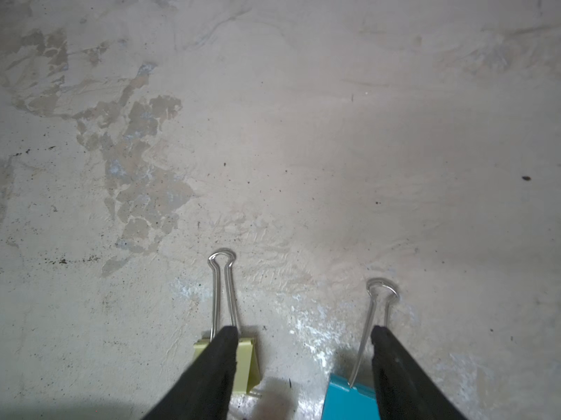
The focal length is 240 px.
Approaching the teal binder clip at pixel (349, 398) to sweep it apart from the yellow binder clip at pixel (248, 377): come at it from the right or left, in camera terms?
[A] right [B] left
B
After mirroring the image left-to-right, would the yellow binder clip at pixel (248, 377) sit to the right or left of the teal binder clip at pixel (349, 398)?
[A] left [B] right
B
